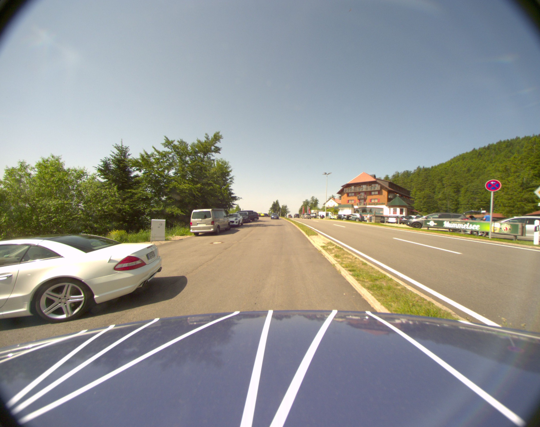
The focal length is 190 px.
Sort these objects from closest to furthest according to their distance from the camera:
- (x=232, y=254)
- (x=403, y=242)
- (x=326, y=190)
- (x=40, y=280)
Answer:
(x=40, y=280)
(x=232, y=254)
(x=403, y=242)
(x=326, y=190)

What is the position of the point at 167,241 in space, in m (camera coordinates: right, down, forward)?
(-6.70, 1.68, 12.23)

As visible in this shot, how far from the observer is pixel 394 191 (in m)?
75.4

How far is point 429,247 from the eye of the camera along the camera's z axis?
8.50 m

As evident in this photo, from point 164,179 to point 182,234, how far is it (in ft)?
16.3

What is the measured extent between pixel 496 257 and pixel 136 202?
21.1 m

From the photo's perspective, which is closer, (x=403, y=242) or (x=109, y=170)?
(x=403, y=242)

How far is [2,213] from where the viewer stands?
10.3 metres

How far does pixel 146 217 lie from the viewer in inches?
799

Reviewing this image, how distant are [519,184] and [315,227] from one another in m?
58.3

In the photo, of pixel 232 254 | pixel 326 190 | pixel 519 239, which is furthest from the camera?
pixel 326 190

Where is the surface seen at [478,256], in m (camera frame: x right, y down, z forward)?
(7.44, 1.46, 6.80)

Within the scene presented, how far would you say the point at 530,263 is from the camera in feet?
19.0

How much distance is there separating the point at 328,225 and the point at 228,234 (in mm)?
11639

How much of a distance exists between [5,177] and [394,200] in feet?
272

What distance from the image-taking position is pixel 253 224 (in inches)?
988

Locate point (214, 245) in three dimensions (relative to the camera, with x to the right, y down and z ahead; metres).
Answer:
(-3.01, 1.62, 10.15)

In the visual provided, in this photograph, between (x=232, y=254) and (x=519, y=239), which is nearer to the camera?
(x=232, y=254)

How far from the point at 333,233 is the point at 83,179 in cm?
1883

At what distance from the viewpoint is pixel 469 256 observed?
6.72 meters

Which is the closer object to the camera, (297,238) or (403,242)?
(403,242)

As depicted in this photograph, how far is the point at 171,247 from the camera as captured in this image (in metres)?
10.5

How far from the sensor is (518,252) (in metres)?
7.29
